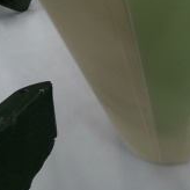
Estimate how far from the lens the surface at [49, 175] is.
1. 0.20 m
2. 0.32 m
1
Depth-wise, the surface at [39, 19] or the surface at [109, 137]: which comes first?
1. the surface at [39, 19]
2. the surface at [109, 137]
2
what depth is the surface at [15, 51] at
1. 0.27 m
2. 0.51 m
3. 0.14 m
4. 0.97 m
1
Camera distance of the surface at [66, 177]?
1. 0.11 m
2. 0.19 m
2
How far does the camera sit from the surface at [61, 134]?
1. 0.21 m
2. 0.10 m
1
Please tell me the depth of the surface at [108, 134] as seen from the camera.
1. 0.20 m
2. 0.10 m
1
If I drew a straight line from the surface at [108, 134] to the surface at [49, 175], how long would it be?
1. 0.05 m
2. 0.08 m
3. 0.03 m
1
